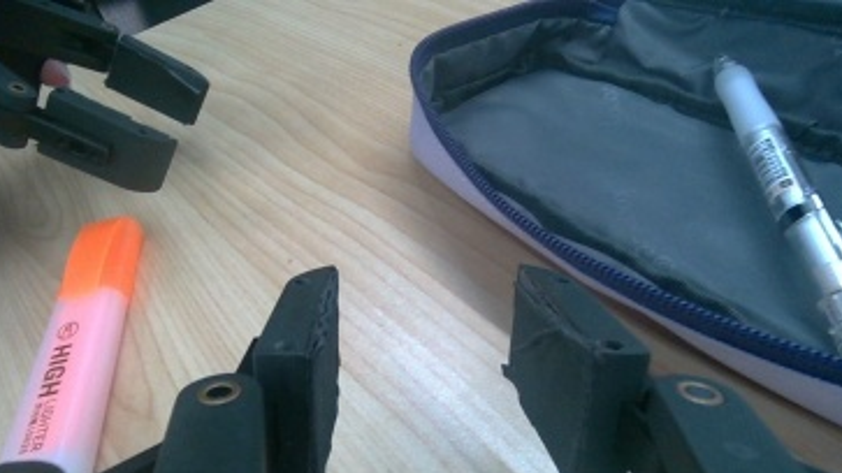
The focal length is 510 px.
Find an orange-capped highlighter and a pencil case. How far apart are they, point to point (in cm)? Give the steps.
Orange-capped highlighter: at (54, 434), depth ≈ 14.1 cm
Pencil case: at (571, 131), depth ≈ 20.4 cm
Difference in the image plane ≈ 19.8 cm
Depth difference = 20.4 - 14.1 = 6.3 cm
Total distance = sqrt(difference in the image plane^2 + depth difference^2) = sqrt(19.8^2 + 6.3^2) = 20.8 cm
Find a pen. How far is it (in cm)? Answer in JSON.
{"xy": [824, 242], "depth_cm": 13.5}
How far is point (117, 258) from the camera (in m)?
0.189
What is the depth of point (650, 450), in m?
0.066
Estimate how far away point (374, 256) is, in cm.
18.7
